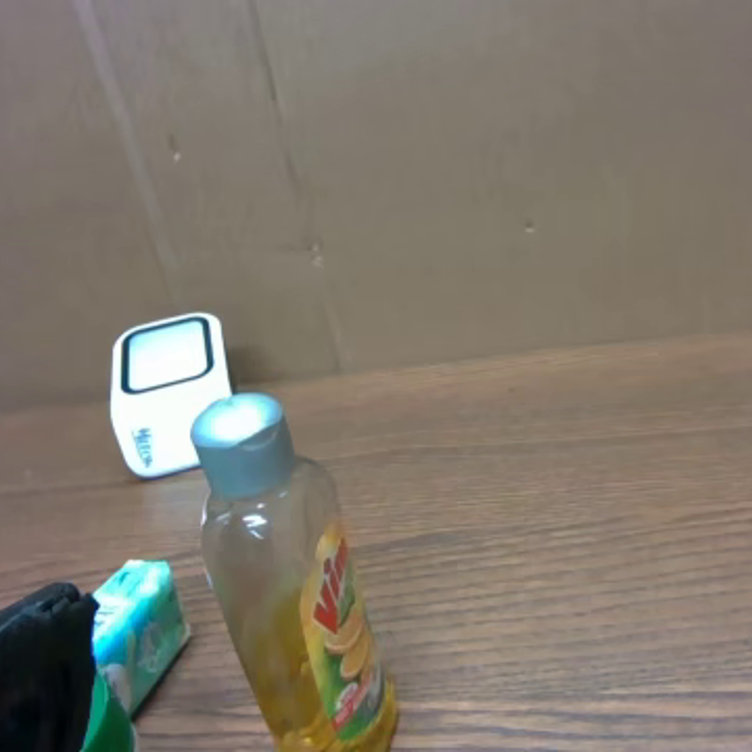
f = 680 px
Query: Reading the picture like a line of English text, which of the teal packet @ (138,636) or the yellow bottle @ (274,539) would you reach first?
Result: the teal packet
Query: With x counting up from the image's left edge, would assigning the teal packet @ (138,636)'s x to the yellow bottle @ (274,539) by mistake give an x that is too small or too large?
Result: too small
